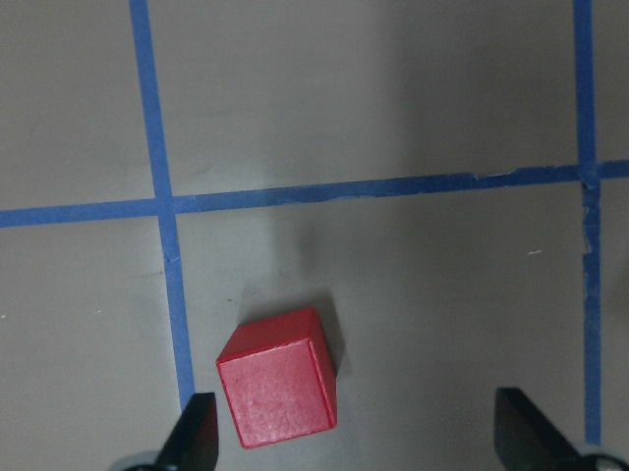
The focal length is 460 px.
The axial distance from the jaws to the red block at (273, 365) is 2.3 inches.
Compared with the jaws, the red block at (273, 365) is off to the left.
